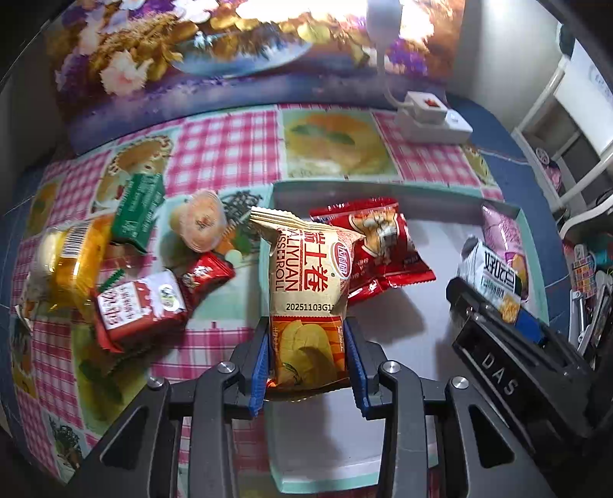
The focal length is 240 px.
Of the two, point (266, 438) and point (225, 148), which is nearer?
point (266, 438)

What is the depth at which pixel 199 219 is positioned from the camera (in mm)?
163

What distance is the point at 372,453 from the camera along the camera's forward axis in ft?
0.449

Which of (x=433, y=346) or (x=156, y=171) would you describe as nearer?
(x=433, y=346)

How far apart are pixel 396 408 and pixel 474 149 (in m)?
0.371

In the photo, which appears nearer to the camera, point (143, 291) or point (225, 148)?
point (143, 291)

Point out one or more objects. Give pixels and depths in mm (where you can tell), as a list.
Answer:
- red-white packet [138,307]: 133 mm
- small red packet [207,274]: 168 mm
- beige swiss-roll packet [307,291]: 98 mm
- green box [140,207]: 168 mm
- jelly cup [199,224]: 164 mm
- yellow packet [73,261]

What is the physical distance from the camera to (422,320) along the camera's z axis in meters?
0.173

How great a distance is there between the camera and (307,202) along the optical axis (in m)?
0.193

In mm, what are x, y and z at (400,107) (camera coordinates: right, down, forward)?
(109, -178, 211)

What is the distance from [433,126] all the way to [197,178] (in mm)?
276

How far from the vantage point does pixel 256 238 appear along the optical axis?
0.629 ft

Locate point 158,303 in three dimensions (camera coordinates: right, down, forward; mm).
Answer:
(-103, 28, 141)

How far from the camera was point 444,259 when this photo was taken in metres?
0.192

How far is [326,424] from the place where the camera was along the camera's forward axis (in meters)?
0.145

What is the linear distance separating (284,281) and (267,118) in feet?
0.762

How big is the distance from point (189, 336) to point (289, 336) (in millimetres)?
112

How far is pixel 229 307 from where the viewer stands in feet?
0.567
